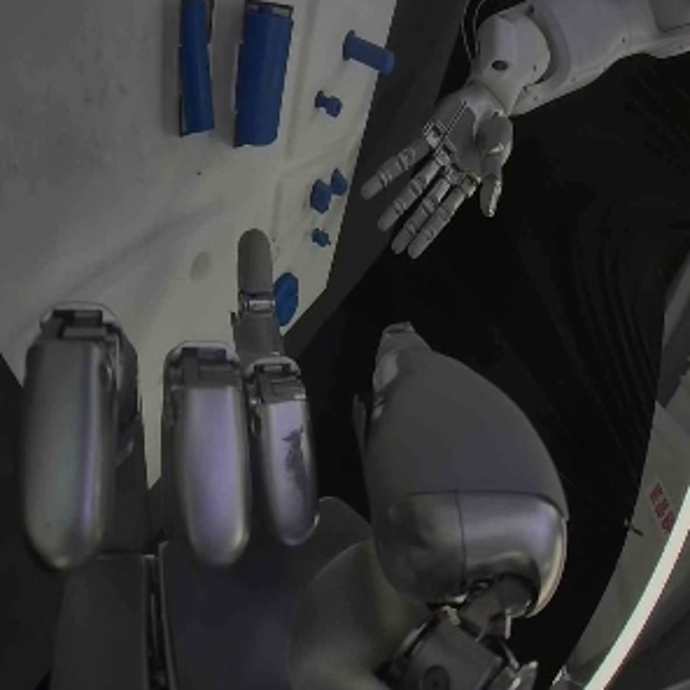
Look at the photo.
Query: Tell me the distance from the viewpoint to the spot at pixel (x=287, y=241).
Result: 0.345 m.
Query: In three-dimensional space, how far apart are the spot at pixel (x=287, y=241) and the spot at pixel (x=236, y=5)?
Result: 0.222 m.
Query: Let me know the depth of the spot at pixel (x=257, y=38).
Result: 0.131 m.
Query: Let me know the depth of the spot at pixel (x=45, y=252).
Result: 0.108 m.
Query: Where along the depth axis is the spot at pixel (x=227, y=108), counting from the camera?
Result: 0.173 m.
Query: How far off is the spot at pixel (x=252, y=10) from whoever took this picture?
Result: 0.124 m.
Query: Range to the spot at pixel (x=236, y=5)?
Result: 0.132 m.
